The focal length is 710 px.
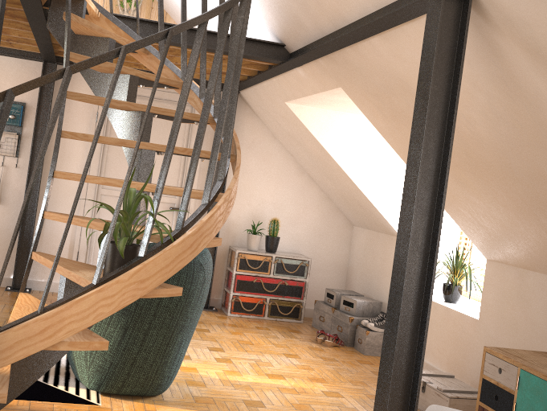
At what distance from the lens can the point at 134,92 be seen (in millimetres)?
4382

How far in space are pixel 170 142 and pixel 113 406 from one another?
181 centimetres

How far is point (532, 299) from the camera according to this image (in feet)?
16.4

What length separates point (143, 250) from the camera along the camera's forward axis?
3208 mm

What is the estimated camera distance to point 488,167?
432 centimetres

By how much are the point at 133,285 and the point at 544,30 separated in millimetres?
2022

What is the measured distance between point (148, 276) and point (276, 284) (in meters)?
4.50

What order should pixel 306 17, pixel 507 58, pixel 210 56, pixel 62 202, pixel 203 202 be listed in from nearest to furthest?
pixel 507 58, pixel 203 202, pixel 306 17, pixel 210 56, pixel 62 202

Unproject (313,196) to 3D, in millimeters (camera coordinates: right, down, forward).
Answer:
(447, -102, 8042)

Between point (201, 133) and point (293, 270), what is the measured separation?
14.3 ft

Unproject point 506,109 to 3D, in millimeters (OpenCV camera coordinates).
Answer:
(1169, -483, 3652)

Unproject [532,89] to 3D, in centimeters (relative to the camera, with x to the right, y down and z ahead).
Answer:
(119, -53, 334)

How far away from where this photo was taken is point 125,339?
4.27m

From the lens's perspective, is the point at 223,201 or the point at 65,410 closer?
the point at 223,201

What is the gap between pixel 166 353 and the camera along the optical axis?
4.39 meters

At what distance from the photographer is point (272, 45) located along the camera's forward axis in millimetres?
5429

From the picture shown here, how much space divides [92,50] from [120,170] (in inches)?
122

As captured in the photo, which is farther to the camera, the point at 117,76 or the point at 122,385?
the point at 122,385

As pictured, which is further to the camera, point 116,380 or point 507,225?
point 507,225

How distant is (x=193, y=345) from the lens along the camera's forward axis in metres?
5.99

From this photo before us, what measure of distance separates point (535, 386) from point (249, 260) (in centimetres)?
393

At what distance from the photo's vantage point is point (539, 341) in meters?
4.89

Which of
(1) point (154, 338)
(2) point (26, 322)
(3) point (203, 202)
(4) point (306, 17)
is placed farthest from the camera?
(4) point (306, 17)
